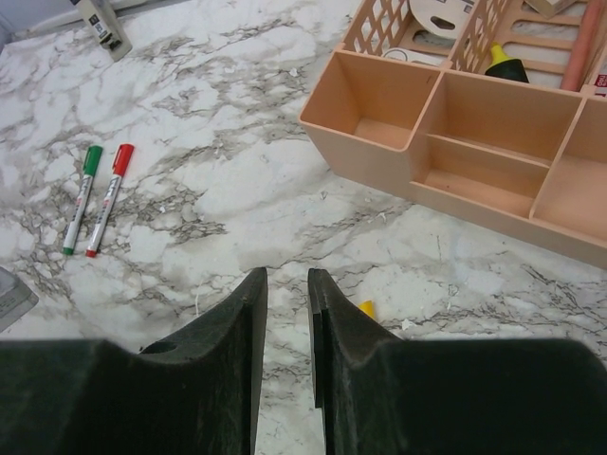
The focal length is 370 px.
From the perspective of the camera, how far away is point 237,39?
17.62 inches

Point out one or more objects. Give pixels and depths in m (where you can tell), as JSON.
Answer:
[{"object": "yellow cap", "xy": [366, 308]}, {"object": "green cap", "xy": [92, 160], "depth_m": 0.462}, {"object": "red cap", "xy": [123, 158], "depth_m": 0.443}]

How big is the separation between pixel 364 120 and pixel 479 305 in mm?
189

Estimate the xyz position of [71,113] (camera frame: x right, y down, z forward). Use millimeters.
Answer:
(-331, -164, 523)

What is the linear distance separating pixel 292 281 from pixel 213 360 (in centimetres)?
26.7

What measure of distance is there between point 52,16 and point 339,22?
1.787 feet

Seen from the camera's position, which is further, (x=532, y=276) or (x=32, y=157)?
(x=32, y=157)

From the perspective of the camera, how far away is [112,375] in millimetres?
34

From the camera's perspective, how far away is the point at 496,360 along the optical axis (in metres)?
0.034

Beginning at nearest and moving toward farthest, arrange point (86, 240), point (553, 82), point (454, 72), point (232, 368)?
point (232, 368) < point (454, 72) < point (553, 82) < point (86, 240)

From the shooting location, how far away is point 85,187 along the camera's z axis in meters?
0.452

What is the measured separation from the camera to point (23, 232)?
1.576 ft

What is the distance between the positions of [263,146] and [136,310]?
212 millimetres

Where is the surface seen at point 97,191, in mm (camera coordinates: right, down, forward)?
(-255, -46, 454)

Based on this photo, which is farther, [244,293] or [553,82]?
[553,82]

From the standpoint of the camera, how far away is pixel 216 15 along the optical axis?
0.476 m

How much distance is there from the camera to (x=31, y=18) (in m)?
0.649

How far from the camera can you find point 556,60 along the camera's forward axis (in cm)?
30.0
